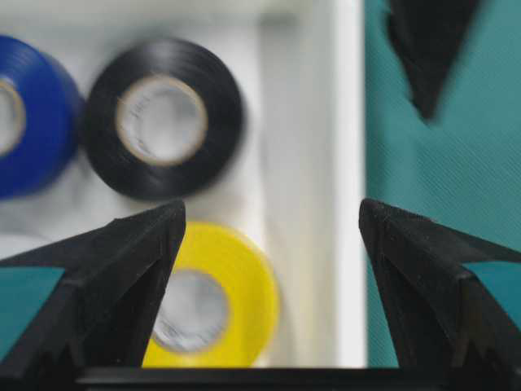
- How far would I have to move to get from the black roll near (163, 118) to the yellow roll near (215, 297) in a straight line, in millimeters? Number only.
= 83
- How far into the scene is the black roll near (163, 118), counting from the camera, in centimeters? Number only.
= 23.2
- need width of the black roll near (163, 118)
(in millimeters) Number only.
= 63
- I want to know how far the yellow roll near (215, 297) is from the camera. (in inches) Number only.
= 9.0
